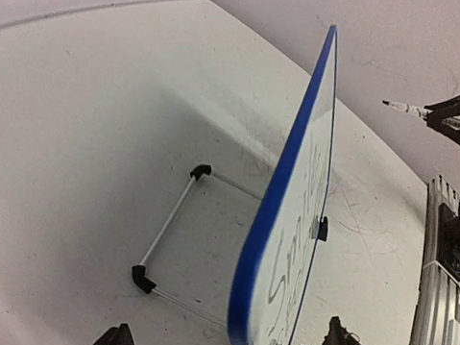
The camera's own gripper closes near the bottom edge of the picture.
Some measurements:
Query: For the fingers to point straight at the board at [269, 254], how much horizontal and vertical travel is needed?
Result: 1.1 cm right, 2.6 cm up
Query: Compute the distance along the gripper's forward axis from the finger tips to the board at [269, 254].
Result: 1.2 cm
